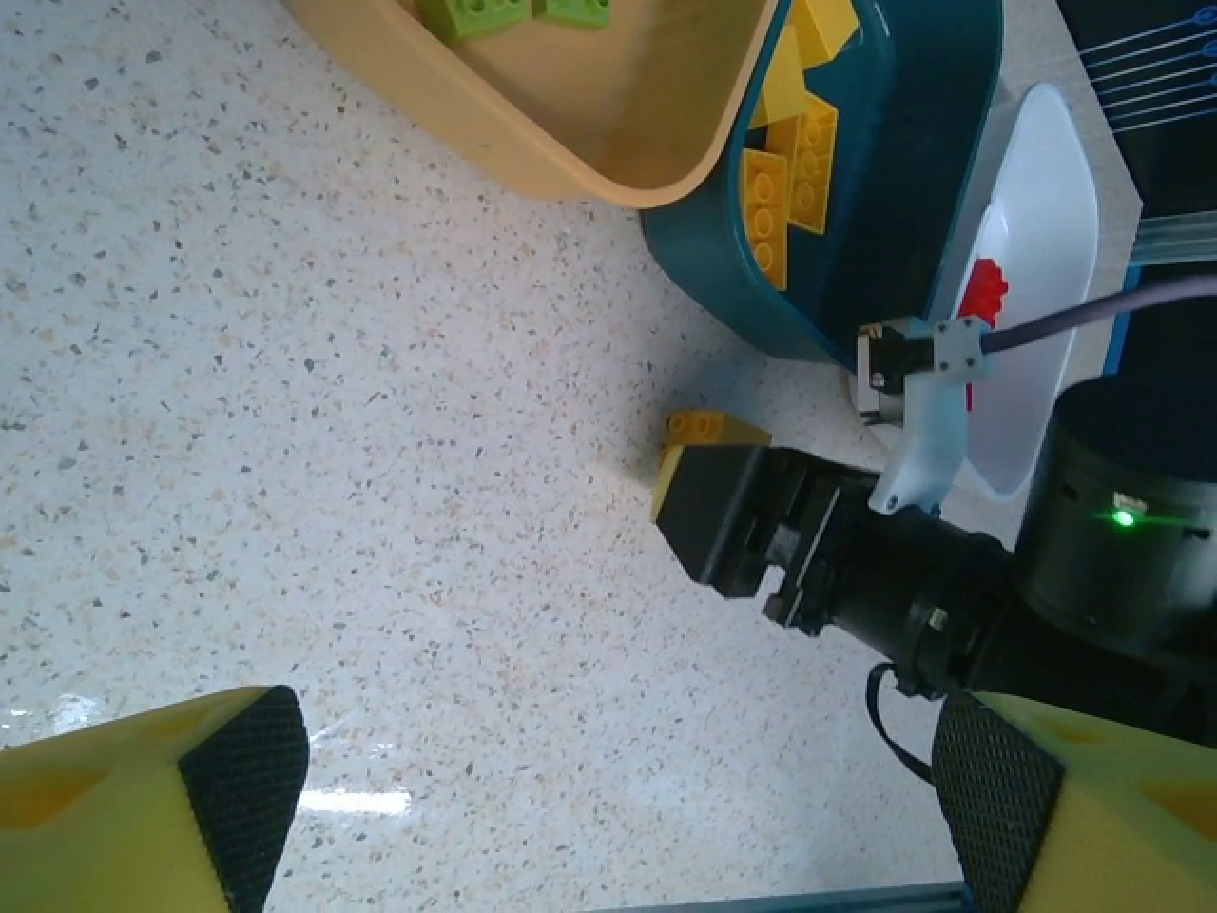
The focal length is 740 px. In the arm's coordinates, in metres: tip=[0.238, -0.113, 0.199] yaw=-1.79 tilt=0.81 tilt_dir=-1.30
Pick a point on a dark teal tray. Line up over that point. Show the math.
Dark teal tray: pixel (894, 210)
Where the gripper would land: (220, 510)
Offset right in the picture ≈ 0.335 m
Offset up in the picture ≈ 0.129 m
Picture right, in the arm's axes = (cos(yaw), sin(yaw)) = (cos(-1.79), sin(-1.79)) = (-0.217, -0.976)
Picture up, in the arm's axes = (-sin(yaw), cos(yaw)) = (0.976, -0.217)
Move = offset right * picture right + offset up * picture up = 0.335 * (-0.217, -0.976) + 0.129 * (0.976, -0.217) = (0.053, -0.355) m
Goal = tip + move = (0.238, -0.113) + (0.053, -0.355) = (0.291, -0.468) m
Length of the move = sqrt(0.053^2 + (-0.355)^2) = 0.359 m
Lined up before the move (within 0.02 m)? 0.359 >= 0.02, so no
